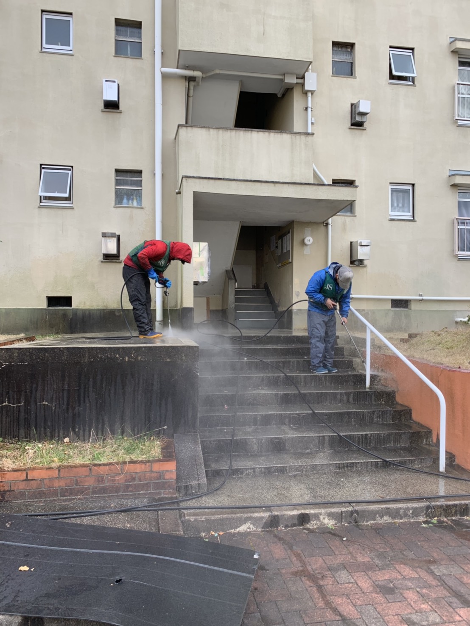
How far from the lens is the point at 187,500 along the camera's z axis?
3.48 metres

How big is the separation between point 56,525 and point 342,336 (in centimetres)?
523

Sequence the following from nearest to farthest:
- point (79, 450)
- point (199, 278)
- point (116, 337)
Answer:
point (79, 450) < point (116, 337) < point (199, 278)

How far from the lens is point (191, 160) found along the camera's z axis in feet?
25.8

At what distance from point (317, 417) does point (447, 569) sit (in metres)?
2.29

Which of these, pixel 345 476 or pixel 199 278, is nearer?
pixel 345 476

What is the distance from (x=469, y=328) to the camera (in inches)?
297

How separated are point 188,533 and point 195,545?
0.41 metres

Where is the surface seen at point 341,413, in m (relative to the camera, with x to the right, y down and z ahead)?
(1.25, 1.19, 5.03)

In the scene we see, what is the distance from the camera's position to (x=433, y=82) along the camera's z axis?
31.8 feet

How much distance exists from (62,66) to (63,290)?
4.46m

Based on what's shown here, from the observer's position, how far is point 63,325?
837cm

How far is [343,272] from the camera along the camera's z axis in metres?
5.81

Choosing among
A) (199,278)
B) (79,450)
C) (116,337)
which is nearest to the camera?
(79,450)

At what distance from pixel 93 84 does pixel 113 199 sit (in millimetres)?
2326

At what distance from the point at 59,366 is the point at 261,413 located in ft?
7.48

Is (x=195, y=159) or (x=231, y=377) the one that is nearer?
(x=231, y=377)

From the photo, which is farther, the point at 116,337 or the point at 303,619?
the point at 116,337

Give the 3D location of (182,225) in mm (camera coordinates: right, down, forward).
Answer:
(-912, -1532, 7430)

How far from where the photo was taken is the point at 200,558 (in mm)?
2611

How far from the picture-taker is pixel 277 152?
8133 mm

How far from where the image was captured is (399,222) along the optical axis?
947 centimetres

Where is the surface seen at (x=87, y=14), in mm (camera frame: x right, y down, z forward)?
(-2954, -5981, 8531)
